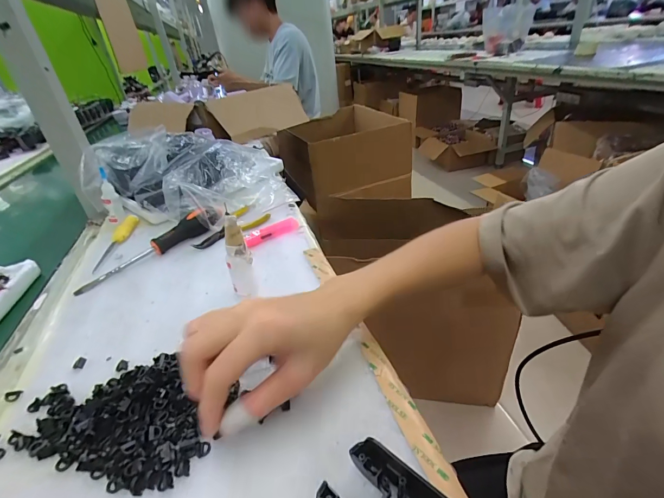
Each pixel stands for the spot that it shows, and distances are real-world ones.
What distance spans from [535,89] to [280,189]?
2196mm

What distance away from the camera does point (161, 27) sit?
215.7 centimetres

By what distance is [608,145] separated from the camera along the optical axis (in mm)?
1577

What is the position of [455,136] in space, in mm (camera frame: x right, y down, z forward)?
(862, -782, 2347)

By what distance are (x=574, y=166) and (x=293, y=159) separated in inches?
53.19

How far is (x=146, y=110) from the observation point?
0.95 m

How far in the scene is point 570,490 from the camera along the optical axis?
27.9 cm

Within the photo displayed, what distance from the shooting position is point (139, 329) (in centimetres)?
33.3

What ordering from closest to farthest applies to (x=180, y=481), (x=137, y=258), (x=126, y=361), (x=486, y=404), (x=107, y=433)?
(x=180, y=481), (x=107, y=433), (x=126, y=361), (x=137, y=258), (x=486, y=404)

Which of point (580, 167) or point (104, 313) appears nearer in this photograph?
point (104, 313)

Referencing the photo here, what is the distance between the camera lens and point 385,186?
1251 mm

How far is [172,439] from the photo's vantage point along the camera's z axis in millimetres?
230

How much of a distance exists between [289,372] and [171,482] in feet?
0.33

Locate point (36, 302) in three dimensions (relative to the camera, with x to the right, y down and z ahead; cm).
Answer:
(-34.5, 6.3, 39.2)

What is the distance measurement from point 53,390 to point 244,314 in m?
0.20

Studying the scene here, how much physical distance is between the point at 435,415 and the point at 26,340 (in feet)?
3.23

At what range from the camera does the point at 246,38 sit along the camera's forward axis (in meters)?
2.02

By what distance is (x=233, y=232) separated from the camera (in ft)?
1.07

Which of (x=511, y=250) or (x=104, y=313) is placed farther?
(x=104, y=313)

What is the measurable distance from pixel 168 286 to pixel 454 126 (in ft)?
8.44

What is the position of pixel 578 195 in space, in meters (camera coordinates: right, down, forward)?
(0.189, -0.041, 0.257)

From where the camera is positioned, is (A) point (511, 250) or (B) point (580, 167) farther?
(B) point (580, 167)

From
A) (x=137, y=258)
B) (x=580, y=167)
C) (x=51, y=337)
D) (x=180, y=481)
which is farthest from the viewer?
(x=580, y=167)
